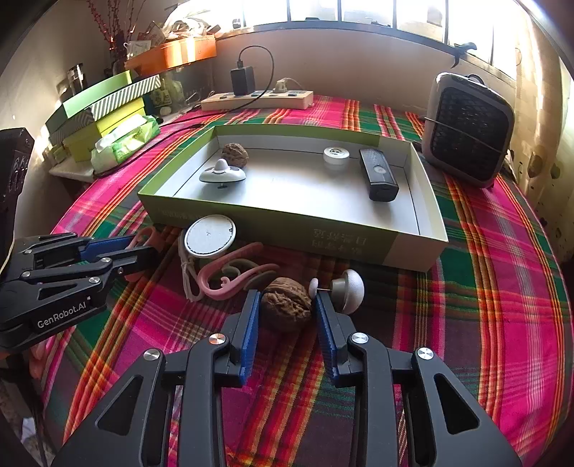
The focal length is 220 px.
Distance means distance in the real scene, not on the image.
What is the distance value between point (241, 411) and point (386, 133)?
15.26 inches

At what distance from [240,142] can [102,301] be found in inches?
9.25

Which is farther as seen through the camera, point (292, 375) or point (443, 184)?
point (443, 184)

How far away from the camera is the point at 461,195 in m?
0.19

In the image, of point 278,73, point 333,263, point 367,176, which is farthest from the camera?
point 278,73

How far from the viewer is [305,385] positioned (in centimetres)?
10.1

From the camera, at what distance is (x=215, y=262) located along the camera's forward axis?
0.13 meters

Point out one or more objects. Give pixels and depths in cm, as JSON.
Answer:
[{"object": "black remote", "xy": [379, 174], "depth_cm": 17.7}, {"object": "small white cap", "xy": [336, 155], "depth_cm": 20.5}, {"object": "walnut", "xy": [286, 304], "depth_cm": 11.0}, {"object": "small grey mushroom-shaped knob", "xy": [348, 289], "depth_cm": 10.9}, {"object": "round white disc", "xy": [210, 235], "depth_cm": 13.0}, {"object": "box", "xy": [287, 230], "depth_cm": 14.0}]

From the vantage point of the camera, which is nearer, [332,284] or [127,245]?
[332,284]

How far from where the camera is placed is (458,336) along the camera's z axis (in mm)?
105

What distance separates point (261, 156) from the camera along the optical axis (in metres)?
0.24

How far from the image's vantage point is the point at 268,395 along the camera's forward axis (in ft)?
0.32

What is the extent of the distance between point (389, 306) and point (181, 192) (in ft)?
0.70

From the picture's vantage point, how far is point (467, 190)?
0.662 feet

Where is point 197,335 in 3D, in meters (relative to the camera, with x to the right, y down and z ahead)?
(-0.054, 0.058, 0.121)

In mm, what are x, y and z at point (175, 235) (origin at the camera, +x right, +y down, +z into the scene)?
(-95, -6, 174)

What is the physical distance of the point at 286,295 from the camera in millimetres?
113

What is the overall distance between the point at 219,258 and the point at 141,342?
84mm
